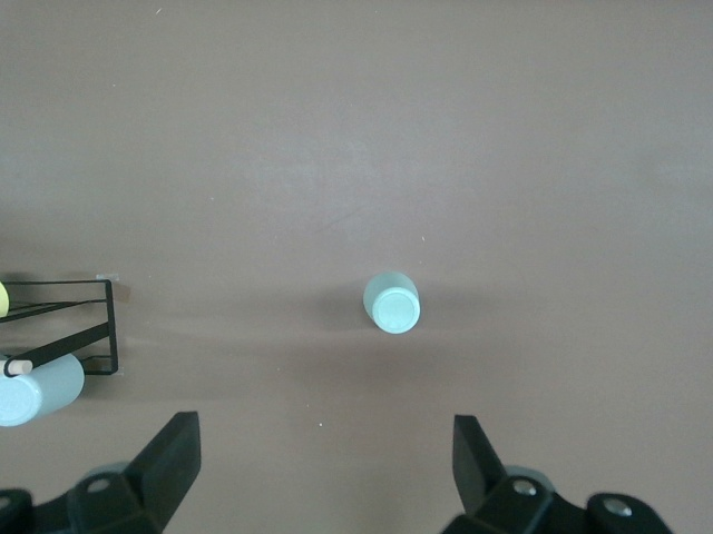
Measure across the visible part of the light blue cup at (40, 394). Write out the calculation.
Physical span ≈ 5.0 cm
Edge pixels: (33, 369), (46, 413)
Span in the image = √((46 − 33)² + (413 − 369)²) = 46 px
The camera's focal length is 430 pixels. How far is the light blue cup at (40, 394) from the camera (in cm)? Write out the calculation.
Depth = focal length × physical span ÷ span in the image = 430 × 5.0 ÷ 46 = 46.7 cm
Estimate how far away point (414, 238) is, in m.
0.580
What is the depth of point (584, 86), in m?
0.559
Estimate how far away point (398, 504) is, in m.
0.621
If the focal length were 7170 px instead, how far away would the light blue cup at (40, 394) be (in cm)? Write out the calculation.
Depth = focal length × physical span ÷ span in the image = 7170 × 5.0 ÷ 46 = 779.3 cm
